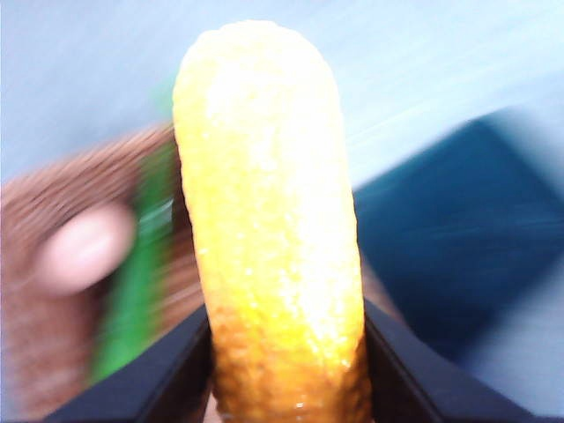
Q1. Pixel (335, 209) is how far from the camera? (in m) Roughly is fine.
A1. 0.09m

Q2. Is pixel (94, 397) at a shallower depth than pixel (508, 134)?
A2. yes

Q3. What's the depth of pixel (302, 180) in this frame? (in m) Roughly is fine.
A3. 0.09m

